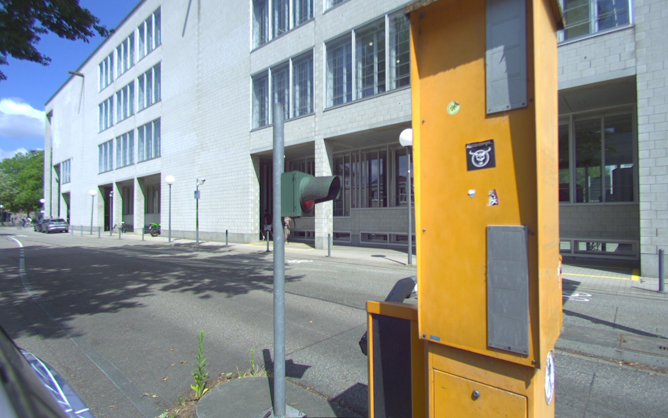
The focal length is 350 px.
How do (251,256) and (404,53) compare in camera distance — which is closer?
(404,53)

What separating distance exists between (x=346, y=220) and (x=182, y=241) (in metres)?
10.2

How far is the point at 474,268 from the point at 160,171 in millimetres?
24066

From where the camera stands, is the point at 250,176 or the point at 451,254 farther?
the point at 250,176

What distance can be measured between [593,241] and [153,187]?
3617 cm

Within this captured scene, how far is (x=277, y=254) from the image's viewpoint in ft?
44.1

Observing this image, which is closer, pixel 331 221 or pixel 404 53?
pixel 404 53

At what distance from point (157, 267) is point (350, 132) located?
8722mm

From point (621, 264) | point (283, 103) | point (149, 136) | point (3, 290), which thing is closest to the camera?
point (283, 103)

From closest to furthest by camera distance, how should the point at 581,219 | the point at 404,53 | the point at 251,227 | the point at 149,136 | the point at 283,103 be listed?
1. the point at 404,53
2. the point at 283,103
3. the point at 581,219
4. the point at 251,227
5. the point at 149,136

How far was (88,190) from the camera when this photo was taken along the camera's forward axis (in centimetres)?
3859

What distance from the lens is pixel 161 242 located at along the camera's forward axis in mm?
20602

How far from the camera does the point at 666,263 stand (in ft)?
26.0

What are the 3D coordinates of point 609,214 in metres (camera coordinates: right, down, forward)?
(8.62, 0.19, 10.67)

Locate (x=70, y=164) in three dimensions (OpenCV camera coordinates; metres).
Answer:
(-32.80, -5.31, 44.11)

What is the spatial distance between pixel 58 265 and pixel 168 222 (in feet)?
34.7

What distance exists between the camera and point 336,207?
61.2ft

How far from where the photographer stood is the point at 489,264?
10.0 m

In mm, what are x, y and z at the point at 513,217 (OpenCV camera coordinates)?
(6611, 322, 12434)

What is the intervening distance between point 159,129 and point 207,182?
383 inches

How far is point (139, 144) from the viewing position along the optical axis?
2969 centimetres

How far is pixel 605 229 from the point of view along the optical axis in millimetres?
10697

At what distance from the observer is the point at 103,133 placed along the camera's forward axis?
116 feet
